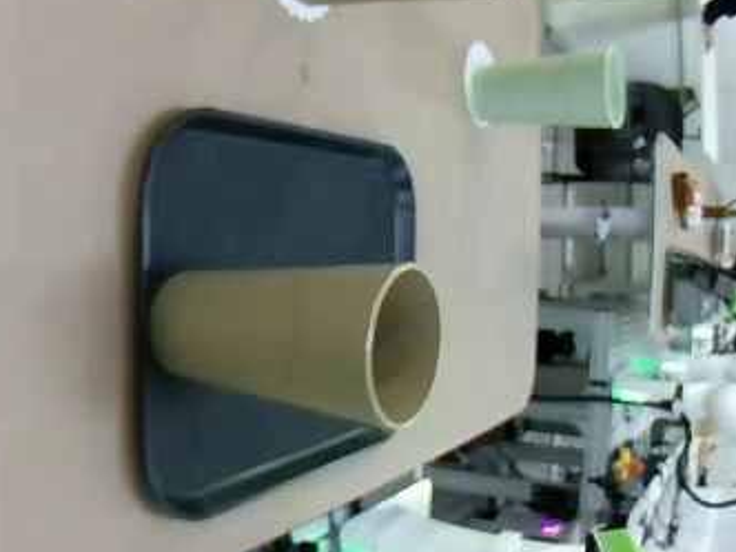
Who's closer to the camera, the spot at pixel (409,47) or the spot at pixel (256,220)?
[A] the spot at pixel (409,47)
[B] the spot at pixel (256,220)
B

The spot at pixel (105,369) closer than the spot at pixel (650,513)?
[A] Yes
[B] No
A

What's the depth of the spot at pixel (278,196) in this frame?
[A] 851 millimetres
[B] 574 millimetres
B

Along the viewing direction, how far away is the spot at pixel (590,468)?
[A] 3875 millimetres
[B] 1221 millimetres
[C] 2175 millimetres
C

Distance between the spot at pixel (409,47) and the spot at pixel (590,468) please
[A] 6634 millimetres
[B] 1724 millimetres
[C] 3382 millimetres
B

